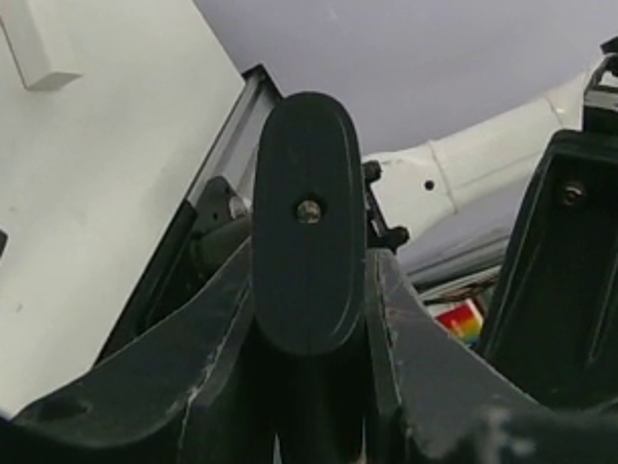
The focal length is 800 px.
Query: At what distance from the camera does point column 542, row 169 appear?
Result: 19.7 cm
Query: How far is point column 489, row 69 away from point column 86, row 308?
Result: 49.6 cm
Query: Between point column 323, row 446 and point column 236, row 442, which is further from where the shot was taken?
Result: Point column 323, row 446
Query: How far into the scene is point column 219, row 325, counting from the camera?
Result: 10.2 cm
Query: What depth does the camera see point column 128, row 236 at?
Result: 53.7 cm
